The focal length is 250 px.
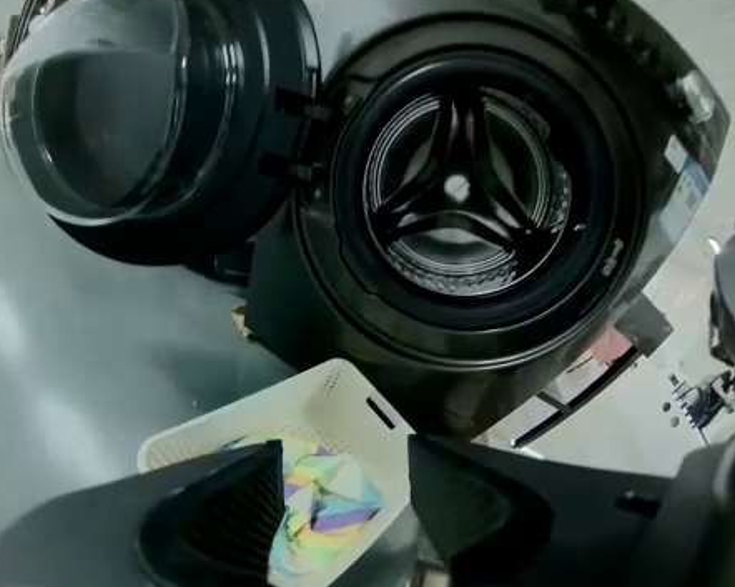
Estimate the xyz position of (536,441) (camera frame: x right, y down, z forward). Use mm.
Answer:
(935, 777, 1108)

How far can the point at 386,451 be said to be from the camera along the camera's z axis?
417mm

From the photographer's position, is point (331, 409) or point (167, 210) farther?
point (331, 409)

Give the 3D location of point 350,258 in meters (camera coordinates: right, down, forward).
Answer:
(-0.028, -0.058, 0.411)

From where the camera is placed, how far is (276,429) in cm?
43.4

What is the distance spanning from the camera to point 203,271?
71.8 cm

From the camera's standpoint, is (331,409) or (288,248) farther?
(331,409)

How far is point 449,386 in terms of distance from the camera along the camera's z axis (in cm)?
47.2

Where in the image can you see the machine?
[461, 198]

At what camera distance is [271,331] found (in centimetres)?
54.8

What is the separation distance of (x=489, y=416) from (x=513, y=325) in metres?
0.244

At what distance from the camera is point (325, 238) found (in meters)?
0.406

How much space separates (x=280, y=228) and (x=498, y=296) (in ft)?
1.256

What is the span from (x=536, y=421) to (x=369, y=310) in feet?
3.806

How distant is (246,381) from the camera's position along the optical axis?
50.7cm

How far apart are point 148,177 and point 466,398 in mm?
621

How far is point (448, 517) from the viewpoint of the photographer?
5.9 cm

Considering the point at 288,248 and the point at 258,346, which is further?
the point at 258,346
